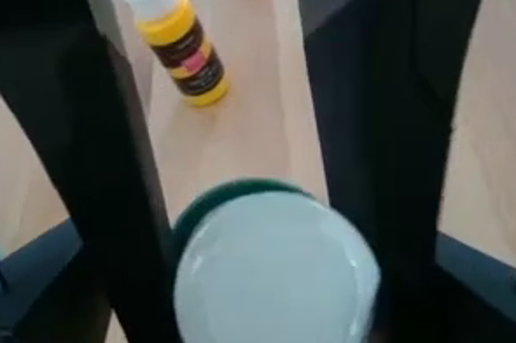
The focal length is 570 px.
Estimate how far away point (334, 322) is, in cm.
7.5
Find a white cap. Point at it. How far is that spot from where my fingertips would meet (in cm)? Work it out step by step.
Where the fingertips would meet: pixel (234, 223), depth ≈ 11.0 cm
White cap: pixel (275, 287), depth ≈ 7.5 cm
Ahead = object depth - fingertip depth = 7.5 - 11.0 = -3.5 cm
Right of the fingertips ≈ 0.2 cm
Down from the fingertips ≈ 0.3 cm
Total distance = sqrt(ahead^2 + right^2 + down^2) = sqrt((-3.5)^2 + 0.2^2 + 0.3^2) = 3.5 cm
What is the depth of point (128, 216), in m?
0.08
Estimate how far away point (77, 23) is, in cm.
6.6
